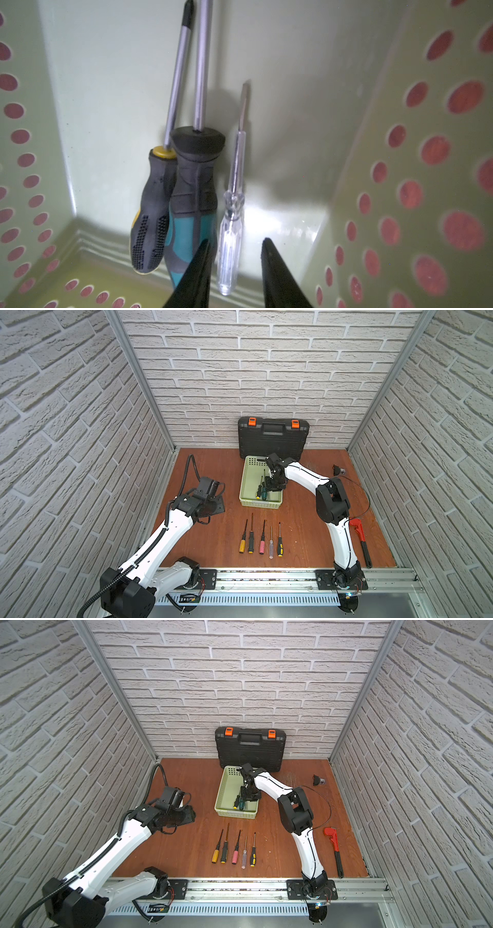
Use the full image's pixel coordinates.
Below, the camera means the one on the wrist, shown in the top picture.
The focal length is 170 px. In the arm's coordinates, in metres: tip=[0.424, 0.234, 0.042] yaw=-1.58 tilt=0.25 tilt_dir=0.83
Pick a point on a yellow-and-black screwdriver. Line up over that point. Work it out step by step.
Yellow-and-black screwdriver: at (153, 202)
Where the gripper would land: (242, 224)
Error right in the picture ≈ -0.052 m
Error up in the picture ≈ 0.018 m
Picture right, in the arm's axes = (cos(yaw), sin(yaw)) = (cos(-1.58), sin(-1.58)) = (-0.009, -1.000)
Picture up, in the arm's axes = (-sin(yaw), cos(yaw)) = (1.000, -0.009)
Move = error right × picture right + error up × picture up = -0.052 × (-0.009, -1.000) + 0.018 × (1.000, -0.009) = (0.018, 0.052) m
Goal = tip + move = (0.424, 0.234) + (0.018, 0.052) = (0.442, 0.286) m
Distance to move = √(0.018² + 0.052²) = 0.055 m
Lined up to begin with (within 0.02 m)? 0.055 ≥ 0.02, so no
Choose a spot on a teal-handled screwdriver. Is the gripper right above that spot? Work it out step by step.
Teal-handled screwdriver: at (192, 192)
Where the gripper would land: (242, 224)
Error right in the picture ≈ -0.022 m
Error up in the picture ≈ 0.032 m
Picture right, in the arm's axes = (cos(yaw), sin(yaw)) = (cos(-1.58), sin(-1.58)) = (-0.009, -1.000)
Picture up, in the arm's axes = (-sin(yaw), cos(yaw)) = (1.000, -0.009)
Move = error right × picture right + error up × picture up = -0.022 × (-0.009, -1.000) + 0.032 × (1.000, -0.009) = (0.032, 0.022) m
Goal = tip + move = (0.424, 0.234) + (0.032, 0.022) = (0.456, 0.256) m
Distance to move = √(0.032² + 0.022²) = 0.039 m
Lined up (within 0.02 m)? 0.039 ≥ 0.02, so no
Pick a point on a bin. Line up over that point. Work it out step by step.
Bin: at (293, 106)
Where the gripper would land: (242, 224)
Error right in the picture ≈ 0.025 m
Error up in the picture ≈ 0.069 m
Picture right, in the arm's axes = (cos(yaw), sin(yaw)) = (cos(-1.58), sin(-1.58)) = (-0.009, -1.000)
Picture up, in the arm's axes = (-sin(yaw), cos(yaw)) = (1.000, -0.009)
Move = error right × picture right + error up × picture up = 0.025 × (-0.009, -1.000) + 0.069 × (1.000, -0.009) = (0.069, -0.026) m
Goal = tip + move = (0.424, 0.234) + (0.069, -0.026) = (0.493, 0.208) m
Distance to move = √(0.069² + (-0.026)²) = 0.074 m
Lined up to begin with (within 0.02 m)? 0.074 ≥ 0.02, so no
